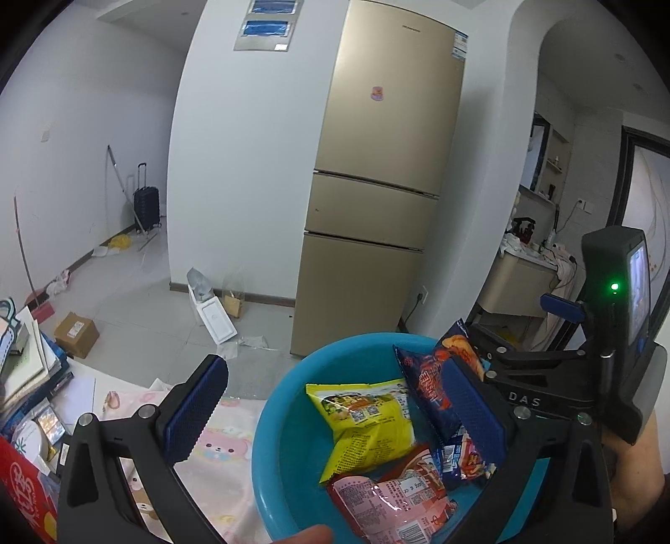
Which is the more faraway one, the pink cartoon cloth at (218, 452) or the surface at (321, 223)?
the surface at (321, 223)

Which of the surface at (171, 223) or the yellow packet at (364, 427) is the shorter distance from the camera?
the yellow packet at (364, 427)

Tell me: the surface at (313, 84) or the surface at (338, 137), which is nearer the camera?
the surface at (338, 137)

Who's closer to the camera, the surface at (303, 251) or the surface at (221, 323)?
the surface at (303, 251)

how far away is the surface at (384, 232) from the camera in this shot
Report lengths in m.
1.032 meters

